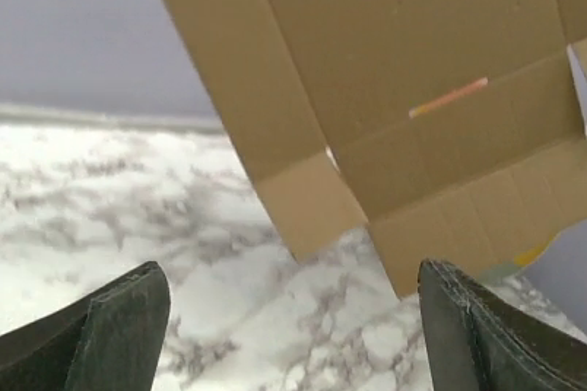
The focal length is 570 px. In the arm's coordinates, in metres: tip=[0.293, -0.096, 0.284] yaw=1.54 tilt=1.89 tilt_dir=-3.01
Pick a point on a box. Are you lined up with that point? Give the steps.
Box: at (432, 19)
Going straight down, the gripper lands: below the image
Error right in the image ≈ 0.063 m
Error up in the image ≈ 0.233 m
Image right, in the arm's axes = (cos(yaw), sin(yaw)) = (cos(1.54), sin(1.54)) = (0.031, 1.000)
Image up, in the arm's axes = (-sin(yaw), cos(yaw)) = (-1.000, 0.031)
Move = error right · image right + error up · image up = 0.063 · (0.031, 1.000) + 0.233 · (-1.000, 0.031) = (-0.231, 0.070) m
Target = tip + move = (0.293, -0.096) + (-0.231, 0.070) = (0.062, -0.026) m
Length of the move = √((-0.231)² + 0.070²) = 0.241 m
Lined up (within 0.02 m)? 0.241 ≥ 0.02, so no
